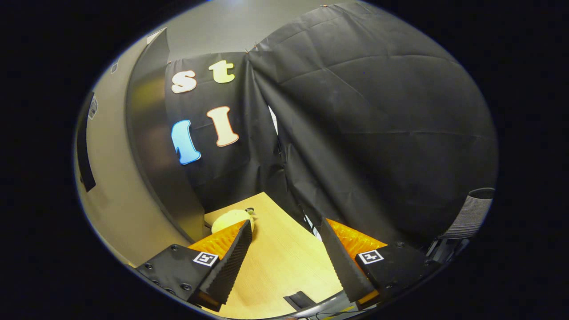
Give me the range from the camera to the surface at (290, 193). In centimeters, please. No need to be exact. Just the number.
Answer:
102
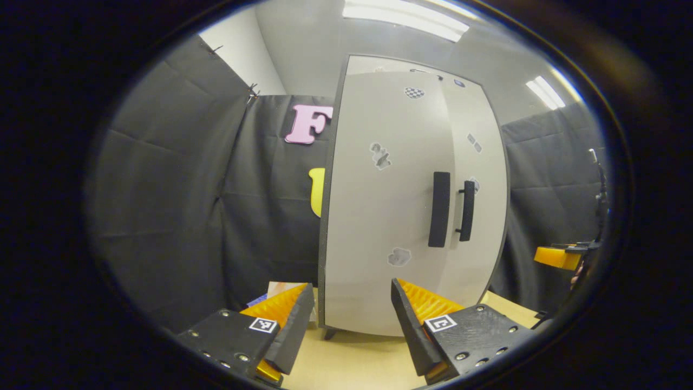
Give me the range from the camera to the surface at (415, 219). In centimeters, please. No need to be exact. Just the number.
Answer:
29
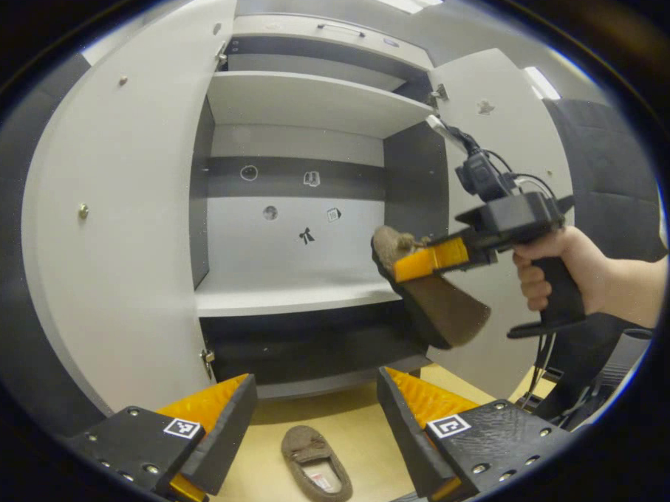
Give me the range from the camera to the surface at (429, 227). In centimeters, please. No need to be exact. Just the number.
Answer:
48
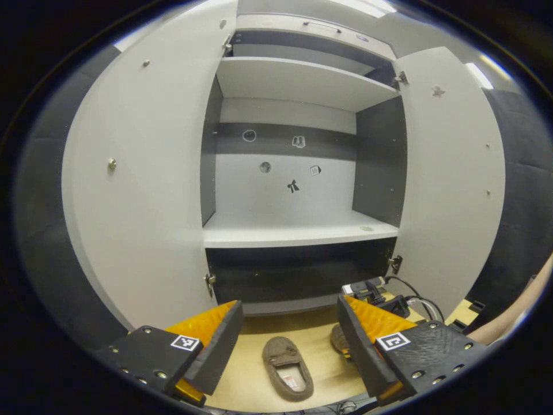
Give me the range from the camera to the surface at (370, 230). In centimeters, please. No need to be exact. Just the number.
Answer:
38
